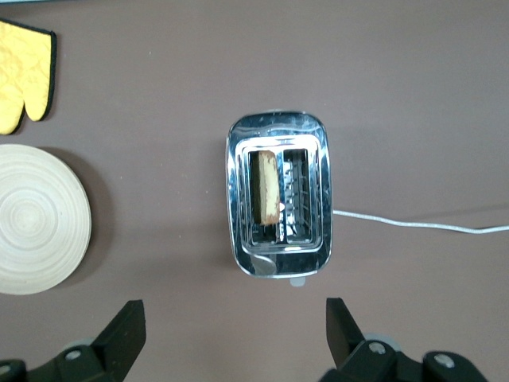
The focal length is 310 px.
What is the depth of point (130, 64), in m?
0.62
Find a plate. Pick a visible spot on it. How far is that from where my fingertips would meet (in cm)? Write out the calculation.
Where the fingertips would meet: pixel (236, 304), depth ~ 16.4 cm
Plate: pixel (44, 207), depth ~ 63.0 cm
Ahead = object depth - fingertip depth = 63.0 - 16.4 = 46.6 cm
Right of the fingertips ~ -42.6 cm
Down from the fingertips ~ -2.9 cm
Straight-line distance = sqrt(ahead**2 + right**2 + down**2) = sqrt(46.6**2 + (-42.6)**2 + (-2.9)**2) = 63.2 cm
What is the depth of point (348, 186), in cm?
62.3
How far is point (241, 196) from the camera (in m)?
0.46
